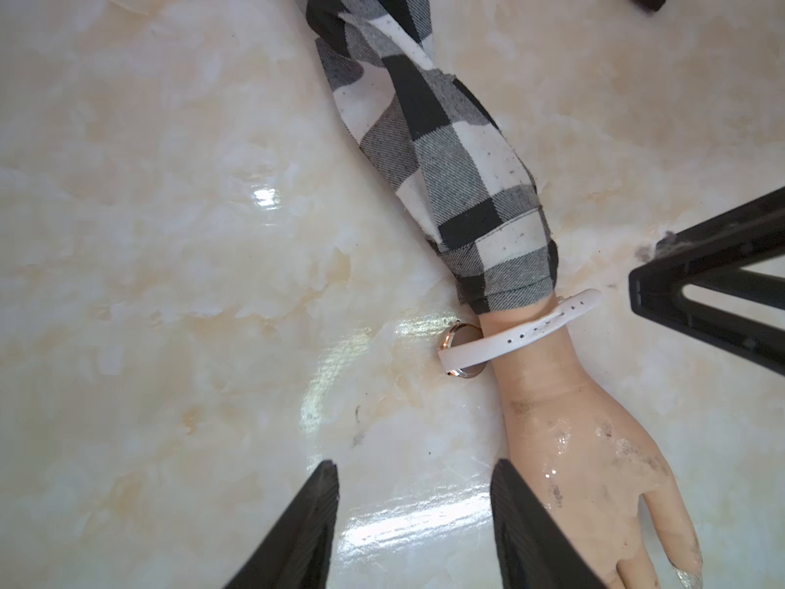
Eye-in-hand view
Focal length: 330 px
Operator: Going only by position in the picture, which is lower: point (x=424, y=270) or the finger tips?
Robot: The finger tips.
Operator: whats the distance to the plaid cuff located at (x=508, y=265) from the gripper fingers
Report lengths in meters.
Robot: 0.096 m.
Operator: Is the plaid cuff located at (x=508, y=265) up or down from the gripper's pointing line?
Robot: Up.
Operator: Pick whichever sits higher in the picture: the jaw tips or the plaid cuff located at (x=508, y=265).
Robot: The plaid cuff located at (x=508, y=265).
